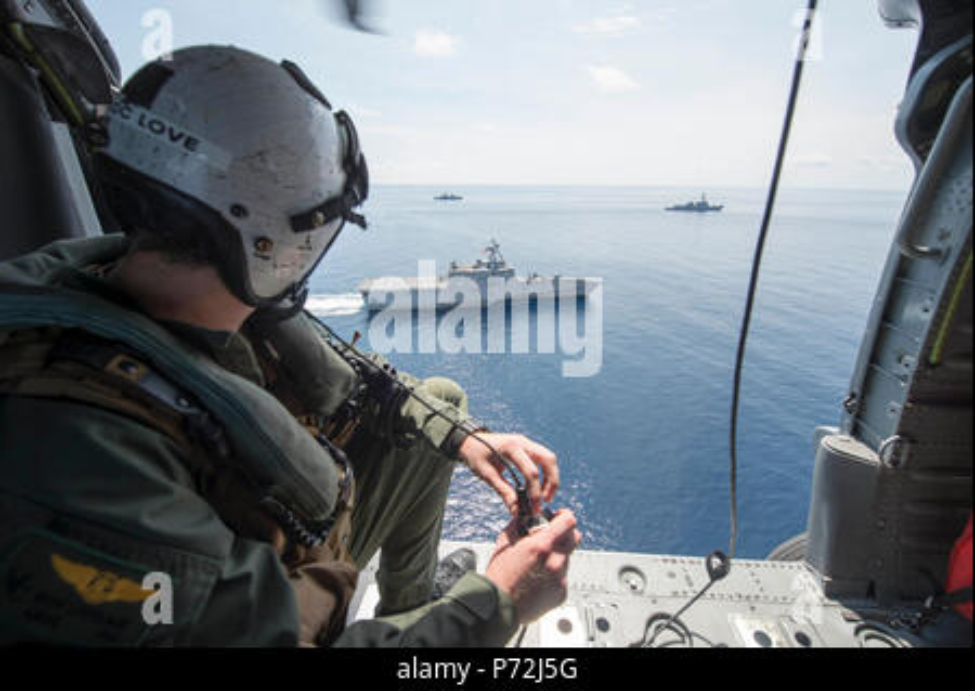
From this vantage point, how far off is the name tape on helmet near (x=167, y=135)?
about 557 mm
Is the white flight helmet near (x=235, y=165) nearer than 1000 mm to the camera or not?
yes
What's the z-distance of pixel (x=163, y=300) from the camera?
about 570 mm
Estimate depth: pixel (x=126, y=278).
about 568 mm
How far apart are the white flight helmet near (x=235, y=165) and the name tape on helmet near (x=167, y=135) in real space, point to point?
about 73 mm
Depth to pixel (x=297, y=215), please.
about 604 mm
